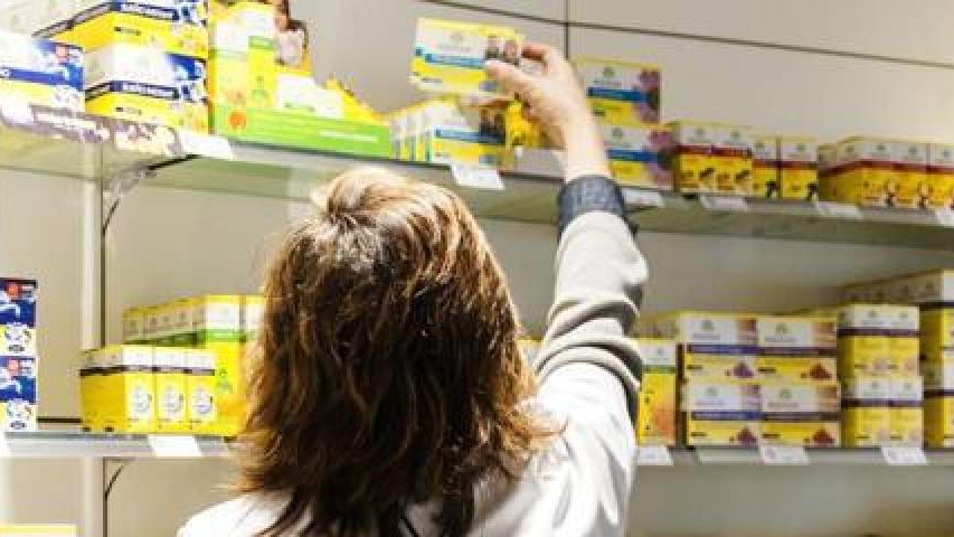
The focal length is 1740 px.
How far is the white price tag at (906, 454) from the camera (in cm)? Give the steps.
Endpoints: (881, 454), (926, 454)
Actual size ~ 11.1 cm
Apparent size = 926 - 881 = 45 px
Distance from the camera = focal length * actual size / apparent size = 1740 * 11.1 / 45 = 429.2 cm
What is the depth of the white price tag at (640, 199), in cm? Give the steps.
Endpoints: (623, 198), (664, 201)
Actual size ~ 9.3 cm
Apparent size = sqrt((664 - 623)**2 + (201 - 198)**2) = 41 px
Distance from the camera = focal length * actual size / apparent size = 1740 * 9.3 / 41 = 394.7 cm
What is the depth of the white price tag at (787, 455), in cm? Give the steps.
Endpoints: (759, 453), (807, 453)
Actual size ~ 11.5 cm
Apparent size = 807 - 759 = 48 px
Distance from the camera = focal length * actual size / apparent size = 1740 * 11.5 / 48 = 416.9 cm
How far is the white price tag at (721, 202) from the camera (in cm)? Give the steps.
Endpoints: (699, 201), (749, 205)
Actual size ~ 11.6 cm
Apparent size = sqrt((749 - 699)**2 + (205 - 201)**2) = 50 px
Distance from the camera = focal length * actual size / apparent size = 1740 * 11.6 / 50 = 403.7 cm
